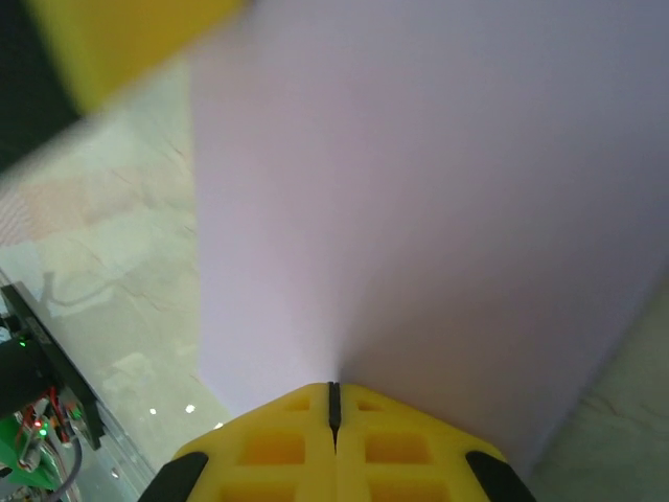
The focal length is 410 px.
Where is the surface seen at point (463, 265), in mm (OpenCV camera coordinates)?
(21, 2, 65)

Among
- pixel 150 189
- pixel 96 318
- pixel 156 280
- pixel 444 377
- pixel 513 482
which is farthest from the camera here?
pixel 96 318

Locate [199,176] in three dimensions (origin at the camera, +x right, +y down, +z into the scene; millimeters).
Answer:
(-34, -20, 108)

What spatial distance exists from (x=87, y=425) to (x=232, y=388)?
0.869 feet

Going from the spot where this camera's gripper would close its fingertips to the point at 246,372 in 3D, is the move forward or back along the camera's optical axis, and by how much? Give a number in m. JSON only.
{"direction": "forward", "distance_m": 0.035}

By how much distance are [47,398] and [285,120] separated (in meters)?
0.411

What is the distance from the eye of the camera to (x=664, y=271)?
0.155ft

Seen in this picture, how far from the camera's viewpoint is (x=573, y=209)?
5.1 centimetres

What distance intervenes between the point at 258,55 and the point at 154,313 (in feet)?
0.396

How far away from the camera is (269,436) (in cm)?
7.0

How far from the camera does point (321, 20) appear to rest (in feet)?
0.219

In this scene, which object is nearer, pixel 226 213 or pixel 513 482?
pixel 513 482

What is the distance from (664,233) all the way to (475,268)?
24 mm

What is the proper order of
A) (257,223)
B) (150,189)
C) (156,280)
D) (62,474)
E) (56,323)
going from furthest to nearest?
(62,474) > (56,323) > (156,280) > (150,189) > (257,223)

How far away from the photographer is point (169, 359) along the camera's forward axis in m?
0.171

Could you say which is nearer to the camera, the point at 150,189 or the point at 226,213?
the point at 226,213

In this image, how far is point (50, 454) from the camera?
0.411m

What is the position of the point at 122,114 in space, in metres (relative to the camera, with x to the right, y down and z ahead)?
(-0.064, -0.043, 0.126)

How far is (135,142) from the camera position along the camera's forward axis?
126 mm

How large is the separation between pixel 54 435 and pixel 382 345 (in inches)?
17.45

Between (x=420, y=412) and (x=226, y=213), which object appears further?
(x=226, y=213)

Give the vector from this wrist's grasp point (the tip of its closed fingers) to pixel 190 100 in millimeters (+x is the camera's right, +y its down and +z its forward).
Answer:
(-35, -72, 7)

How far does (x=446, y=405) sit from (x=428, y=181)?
42mm

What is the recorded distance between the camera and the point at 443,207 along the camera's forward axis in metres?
0.064

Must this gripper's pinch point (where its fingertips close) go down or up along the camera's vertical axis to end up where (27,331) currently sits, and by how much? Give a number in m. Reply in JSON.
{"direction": "down", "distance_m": 0.037}

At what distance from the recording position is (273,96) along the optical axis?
8.0cm

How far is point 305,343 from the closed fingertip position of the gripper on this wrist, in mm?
17
